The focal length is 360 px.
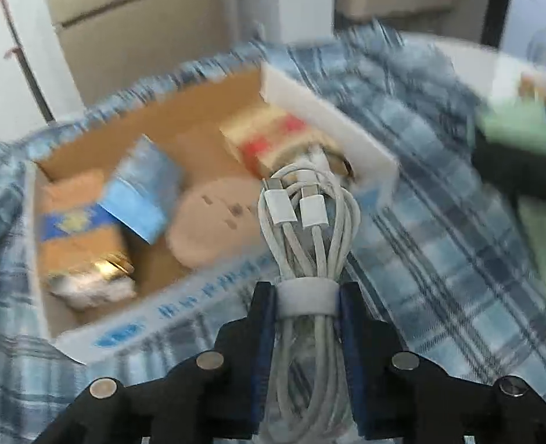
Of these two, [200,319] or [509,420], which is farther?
[200,319]

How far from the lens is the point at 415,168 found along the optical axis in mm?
275

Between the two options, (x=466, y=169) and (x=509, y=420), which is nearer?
(x=509, y=420)

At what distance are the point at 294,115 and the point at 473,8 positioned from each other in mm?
1984

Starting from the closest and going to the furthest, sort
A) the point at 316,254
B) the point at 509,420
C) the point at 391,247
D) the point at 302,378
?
1. the point at 509,420
2. the point at 316,254
3. the point at 302,378
4. the point at 391,247

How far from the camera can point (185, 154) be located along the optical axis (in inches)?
12.06

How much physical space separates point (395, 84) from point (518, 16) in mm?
1820

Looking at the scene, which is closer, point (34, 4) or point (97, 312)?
point (97, 312)

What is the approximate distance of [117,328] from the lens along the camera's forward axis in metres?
0.18

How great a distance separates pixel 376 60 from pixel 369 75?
0.02 m

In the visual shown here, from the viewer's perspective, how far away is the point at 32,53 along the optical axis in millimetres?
1138

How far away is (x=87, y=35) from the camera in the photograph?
84.6cm

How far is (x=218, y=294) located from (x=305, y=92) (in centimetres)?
18.0

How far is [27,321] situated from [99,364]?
2.99 inches

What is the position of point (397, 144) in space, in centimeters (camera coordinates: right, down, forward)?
(10.8, -6.8, 29.5)

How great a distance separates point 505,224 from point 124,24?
1.08m

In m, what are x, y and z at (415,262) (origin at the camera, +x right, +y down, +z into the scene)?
(0.093, 0.028, 0.220)

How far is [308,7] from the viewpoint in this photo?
3.972 feet

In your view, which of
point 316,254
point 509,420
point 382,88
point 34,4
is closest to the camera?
point 509,420

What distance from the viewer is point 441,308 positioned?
0.20m

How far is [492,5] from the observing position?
1.42 m

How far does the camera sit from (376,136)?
30.4cm

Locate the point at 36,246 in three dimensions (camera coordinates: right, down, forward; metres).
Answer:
(-0.162, 0.019, 0.205)
